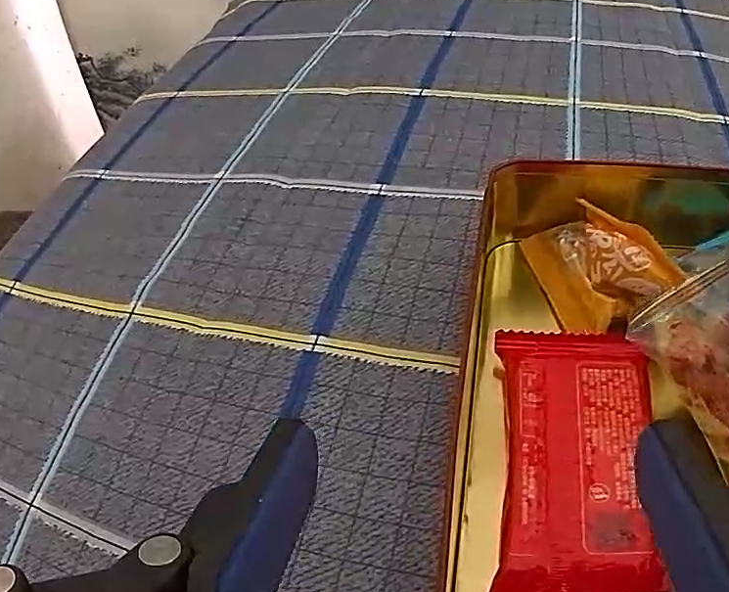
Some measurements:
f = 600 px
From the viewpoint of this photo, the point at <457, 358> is 242 millimetres away.
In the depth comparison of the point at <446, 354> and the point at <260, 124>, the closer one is the point at <446, 354>.
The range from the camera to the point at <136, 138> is 421 millimetres.
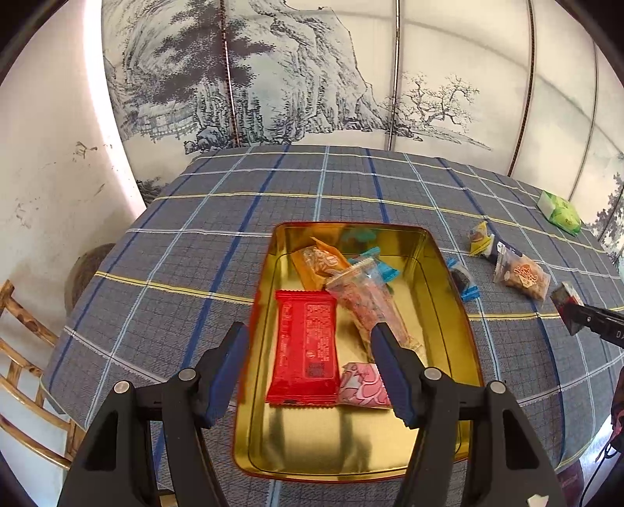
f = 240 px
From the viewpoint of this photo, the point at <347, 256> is 277 millimetres away.
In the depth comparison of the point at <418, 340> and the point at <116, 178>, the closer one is the point at <418, 340>.
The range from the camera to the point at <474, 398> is 61 millimetres.
